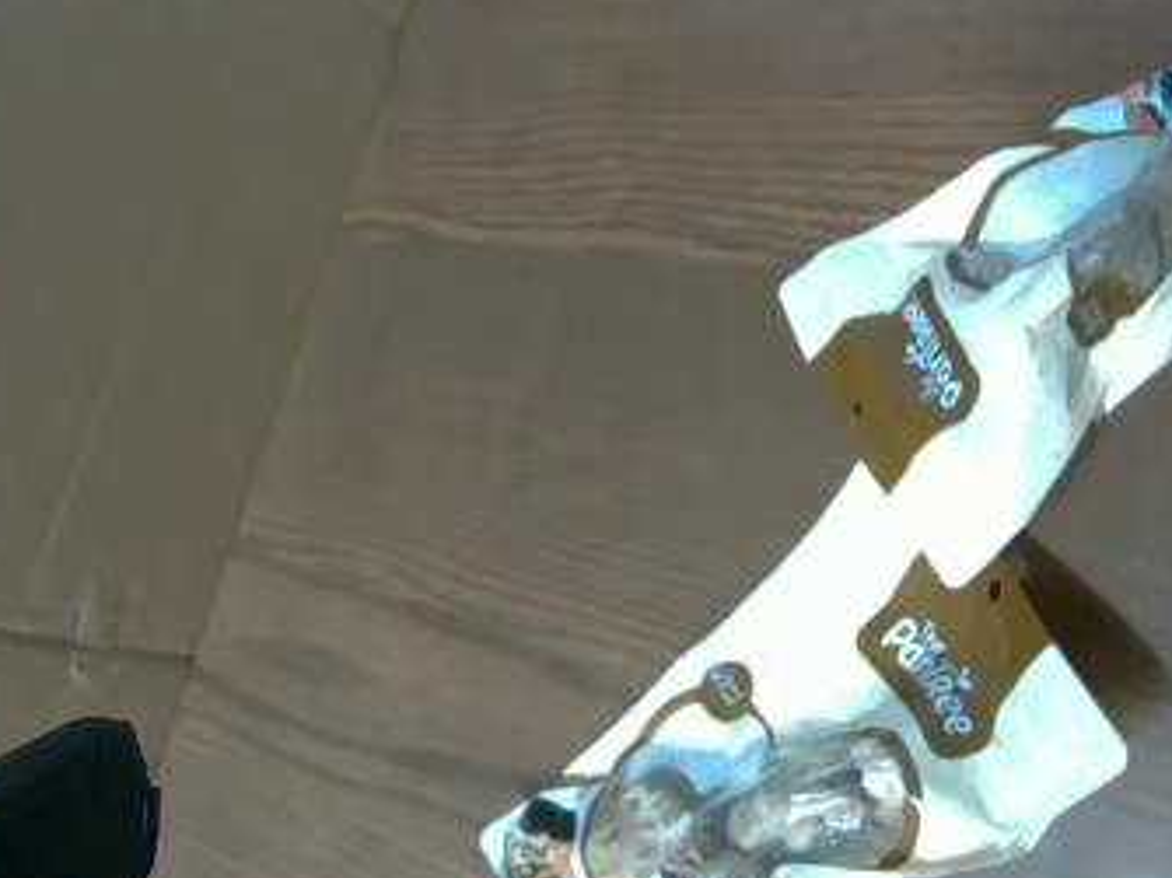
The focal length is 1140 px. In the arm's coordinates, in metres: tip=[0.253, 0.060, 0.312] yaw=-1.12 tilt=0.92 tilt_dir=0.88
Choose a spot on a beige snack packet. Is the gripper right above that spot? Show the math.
Beige snack packet: at (1135, 239)
Where the gripper would land: (1166, 800)
Offset right in the image: about 0.016 m, ignoring height (the point only appears left of the landing spot because of the viewpoint)
Offset up in the image: about 0.181 m
Image right, in the arm's axes = (cos(yaw), sin(yaw)) = (cos(-1.12), sin(-1.12)) = (0.436, -0.900)
Image up, in the arm's axes = (-sin(yaw), cos(yaw)) = (0.900, 0.436)
Move = offset right * image right + offset up * image up = 0.016 * (0.436, -0.900) + 0.181 * (0.900, 0.436) = (0.170, 0.065) m
Goal = tip + move = (0.253, 0.060) + (0.170, 0.065) = (0.423, 0.125) m
Distance to move = sqrt(0.170^2 + 0.065^2) = 0.182 m
Lined up (within 0.02 m)? 0.182 >= 0.02, so no
